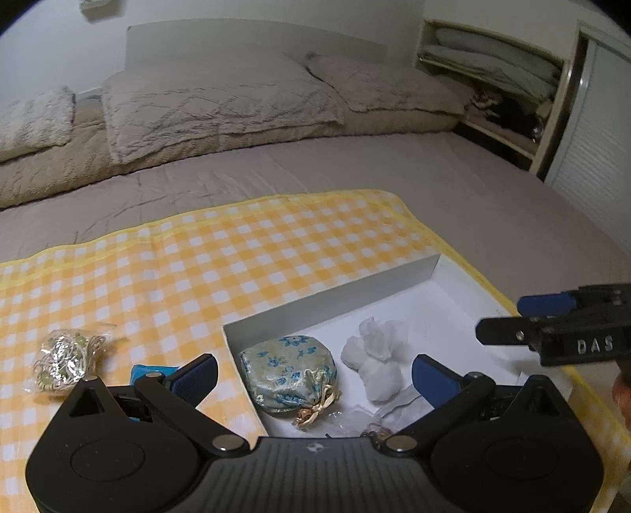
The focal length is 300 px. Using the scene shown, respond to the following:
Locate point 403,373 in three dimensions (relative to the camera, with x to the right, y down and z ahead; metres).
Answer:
(0.095, 0.091, 0.297)

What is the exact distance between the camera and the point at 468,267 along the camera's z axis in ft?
1.511

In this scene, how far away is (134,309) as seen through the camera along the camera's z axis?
310mm

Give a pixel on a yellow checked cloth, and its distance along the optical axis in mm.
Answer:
(196,276), 361 mm

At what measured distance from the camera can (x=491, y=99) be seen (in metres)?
1.090

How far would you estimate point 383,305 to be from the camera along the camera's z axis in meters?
0.366

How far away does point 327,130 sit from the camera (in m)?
0.820

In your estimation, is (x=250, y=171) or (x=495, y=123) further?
(x=495, y=123)

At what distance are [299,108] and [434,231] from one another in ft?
1.781

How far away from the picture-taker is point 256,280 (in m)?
0.371

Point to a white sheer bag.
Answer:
(375, 355)

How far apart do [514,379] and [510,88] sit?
4.186 ft

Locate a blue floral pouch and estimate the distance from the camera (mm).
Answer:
[287, 373], 232 mm

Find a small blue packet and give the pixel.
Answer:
(145, 371)

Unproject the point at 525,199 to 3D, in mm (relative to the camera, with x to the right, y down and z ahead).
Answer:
(695, -294, 758)

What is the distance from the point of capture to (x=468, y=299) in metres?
0.367

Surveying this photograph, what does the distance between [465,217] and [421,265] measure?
1.035 feet

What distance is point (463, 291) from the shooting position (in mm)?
371

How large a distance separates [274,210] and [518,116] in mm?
1422

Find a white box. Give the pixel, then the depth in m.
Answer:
(331, 299), 0.319 m

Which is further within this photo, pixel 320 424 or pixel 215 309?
pixel 215 309

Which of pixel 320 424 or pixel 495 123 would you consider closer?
pixel 320 424
